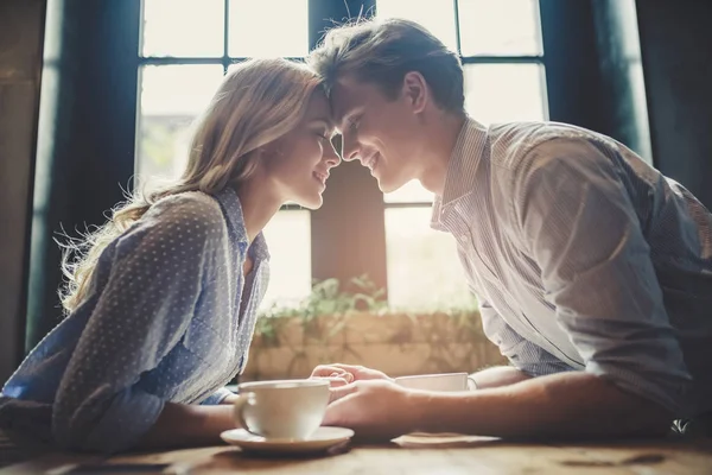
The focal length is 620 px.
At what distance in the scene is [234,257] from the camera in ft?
3.77

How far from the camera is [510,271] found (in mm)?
1185

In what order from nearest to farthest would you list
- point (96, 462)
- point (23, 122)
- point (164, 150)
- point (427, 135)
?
point (96, 462) → point (427, 135) → point (23, 122) → point (164, 150)

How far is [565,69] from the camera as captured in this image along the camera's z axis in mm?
2092

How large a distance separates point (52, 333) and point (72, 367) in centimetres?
16

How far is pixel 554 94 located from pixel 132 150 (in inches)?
55.1

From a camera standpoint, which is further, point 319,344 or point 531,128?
point 319,344

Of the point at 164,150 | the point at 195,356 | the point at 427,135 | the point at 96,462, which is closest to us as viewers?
the point at 96,462

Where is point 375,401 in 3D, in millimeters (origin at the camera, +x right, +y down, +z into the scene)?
(28, 231, 869)

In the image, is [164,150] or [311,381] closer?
[311,381]

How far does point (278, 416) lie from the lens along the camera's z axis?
76 centimetres

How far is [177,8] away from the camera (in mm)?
2082

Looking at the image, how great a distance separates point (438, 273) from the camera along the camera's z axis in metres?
2.04

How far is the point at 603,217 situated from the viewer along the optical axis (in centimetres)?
91

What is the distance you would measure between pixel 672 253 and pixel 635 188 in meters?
0.13

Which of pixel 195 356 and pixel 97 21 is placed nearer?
pixel 195 356

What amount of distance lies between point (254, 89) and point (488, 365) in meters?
1.07

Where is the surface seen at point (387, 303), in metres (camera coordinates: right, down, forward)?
(0.10, 0.21, 1.93)

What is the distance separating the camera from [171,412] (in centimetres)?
89

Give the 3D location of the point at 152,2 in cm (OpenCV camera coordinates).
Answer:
(-69, -79, 209)

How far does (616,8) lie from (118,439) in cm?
190

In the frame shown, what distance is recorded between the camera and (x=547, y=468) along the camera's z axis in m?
0.64

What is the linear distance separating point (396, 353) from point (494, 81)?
0.99 m
